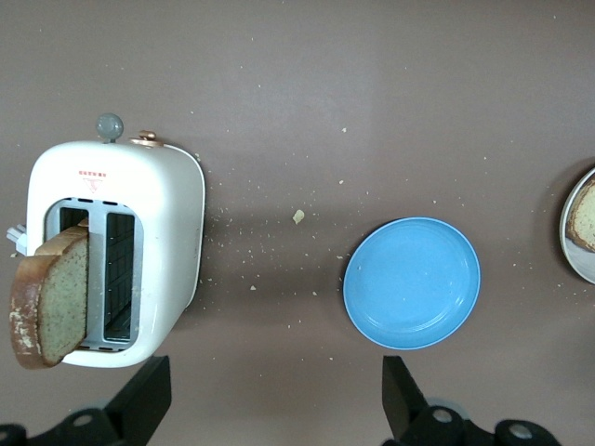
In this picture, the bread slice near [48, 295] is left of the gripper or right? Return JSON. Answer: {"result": "left"}
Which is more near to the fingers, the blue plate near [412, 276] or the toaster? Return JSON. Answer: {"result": "toaster"}
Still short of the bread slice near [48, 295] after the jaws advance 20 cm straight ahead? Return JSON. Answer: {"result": false}
